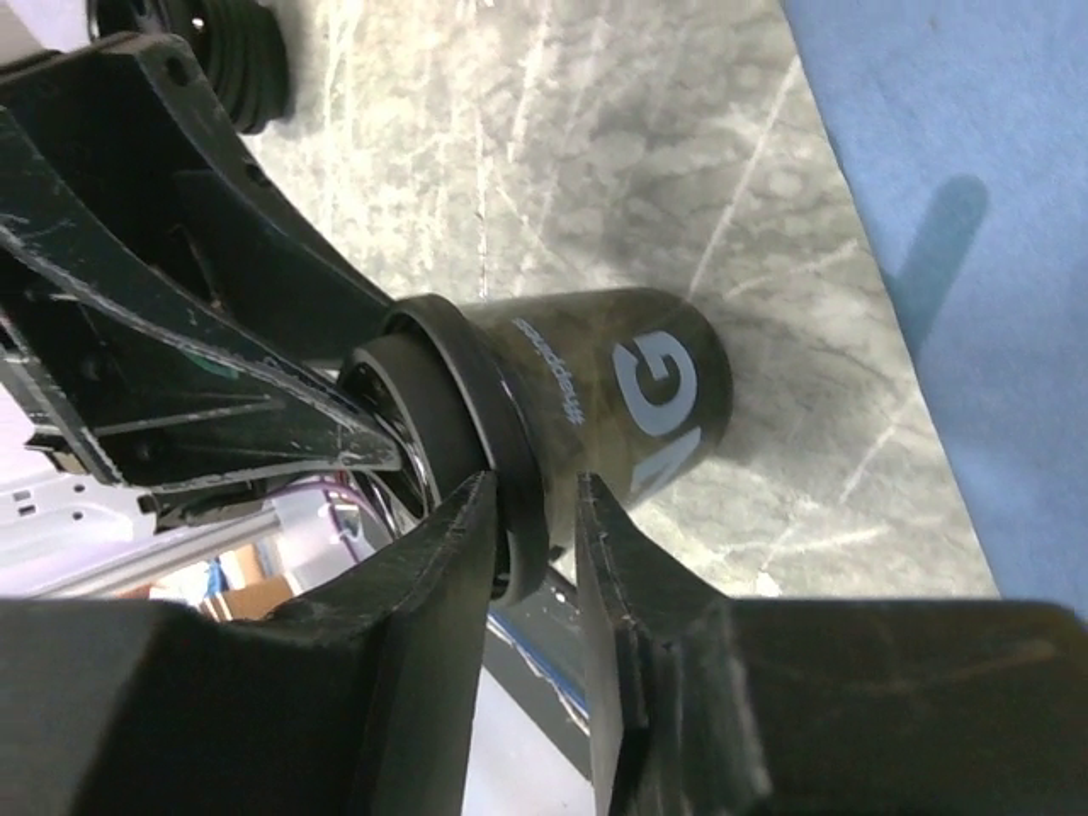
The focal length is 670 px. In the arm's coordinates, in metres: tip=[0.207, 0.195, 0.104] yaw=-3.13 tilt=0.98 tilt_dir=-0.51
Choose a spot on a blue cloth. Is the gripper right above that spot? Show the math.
Blue cloth: pixel (954, 102)
Spot straight below the gripper: (791, 381)
Gap right in the picture ≈ 0.035 m
Gap up in the picture ≈ 0.078 m
Picture right, in the arm's axes = (cos(yaw), sin(yaw)) = (cos(-3.13), sin(-3.13)) = (-1.000, -0.012)
Picture up, in the arm's axes = (-sin(yaw), cos(yaw)) = (0.012, -1.000)
Move = gap right · picture right + gap up · picture up = 0.035 · (-1.000, -0.012) + 0.078 · (0.012, -1.000) = (-0.034, -0.078) m
New position = tip + move = (0.207, 0.195) + (-0.034, -0.078) = (0.173, 0.117) m
Length of the move = √((-0.034)² + (-0.078)²) = 0.085 m
Lined up (within 0.02 m)? 0.085 ≥ 0.02, so no
